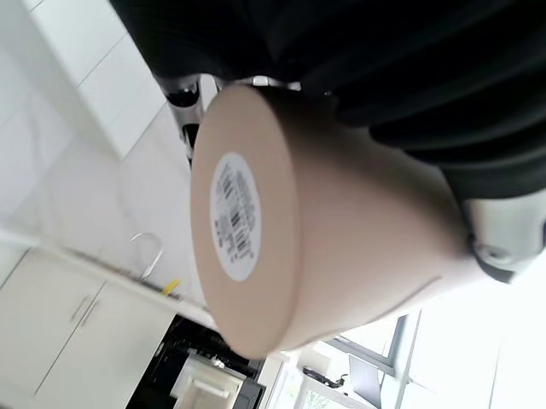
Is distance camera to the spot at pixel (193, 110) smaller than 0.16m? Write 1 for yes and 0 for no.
1
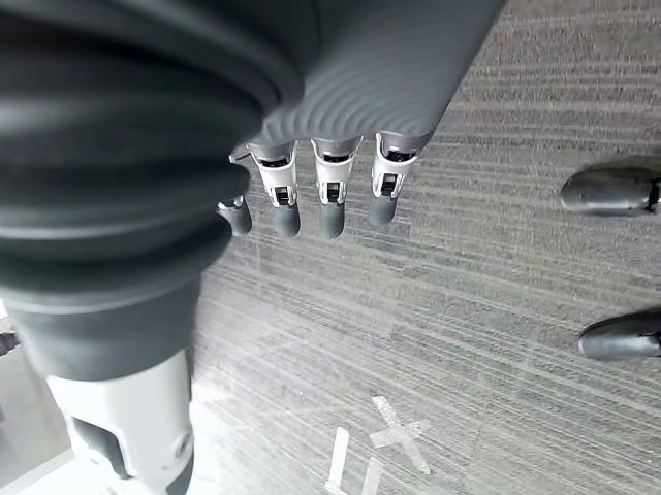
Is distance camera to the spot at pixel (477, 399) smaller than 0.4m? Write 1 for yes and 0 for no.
0
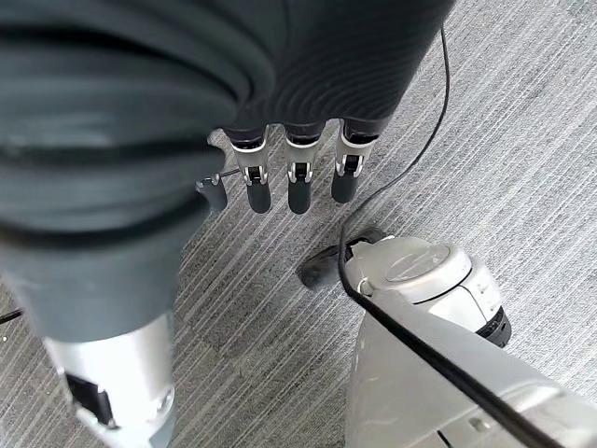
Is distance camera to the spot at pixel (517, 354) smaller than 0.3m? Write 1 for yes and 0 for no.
0
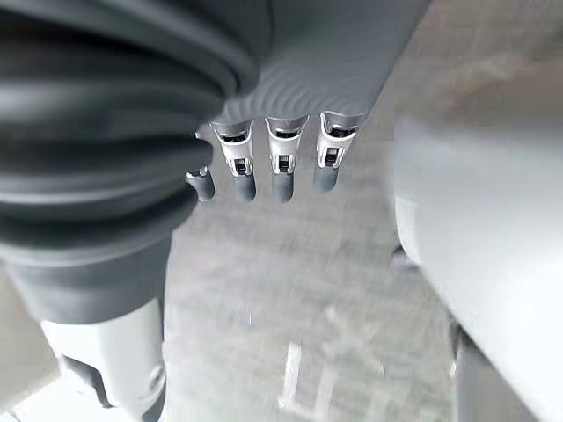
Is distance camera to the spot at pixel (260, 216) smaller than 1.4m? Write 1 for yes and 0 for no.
1
